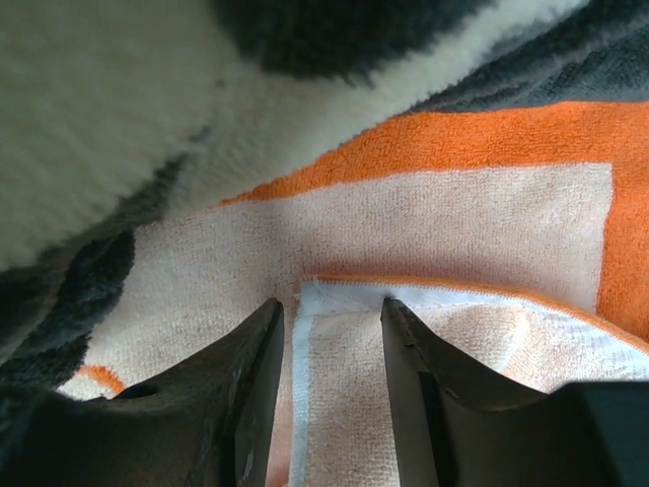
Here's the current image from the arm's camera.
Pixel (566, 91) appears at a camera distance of 11 cm.
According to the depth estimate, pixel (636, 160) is 18 cm from the camera.
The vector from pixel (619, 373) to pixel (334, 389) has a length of 12 cm.
